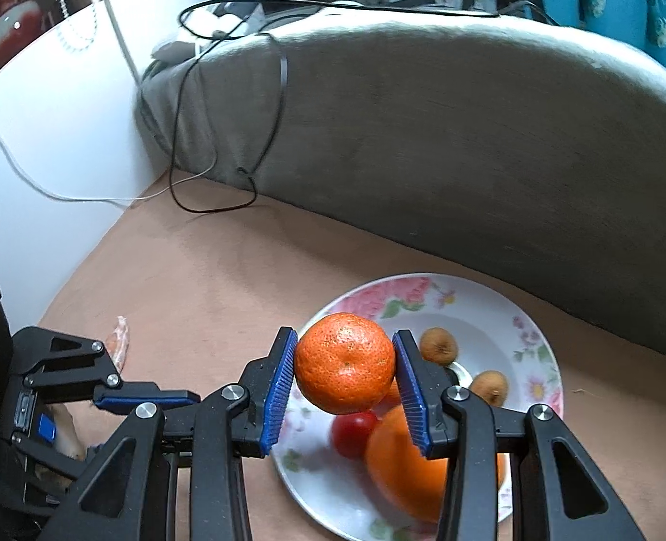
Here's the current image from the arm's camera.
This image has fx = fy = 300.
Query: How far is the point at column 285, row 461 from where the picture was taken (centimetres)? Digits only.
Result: 14.6
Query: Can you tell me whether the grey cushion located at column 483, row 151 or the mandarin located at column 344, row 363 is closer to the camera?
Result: mandarin
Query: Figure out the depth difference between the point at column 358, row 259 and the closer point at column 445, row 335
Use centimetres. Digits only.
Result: 8.7
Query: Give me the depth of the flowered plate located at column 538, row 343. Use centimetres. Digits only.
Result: 14.7
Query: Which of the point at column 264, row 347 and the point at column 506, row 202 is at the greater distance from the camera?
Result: point at column 264, row 347
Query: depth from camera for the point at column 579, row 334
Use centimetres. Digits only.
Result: 16.7
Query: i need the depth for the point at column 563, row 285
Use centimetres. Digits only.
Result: 16.8
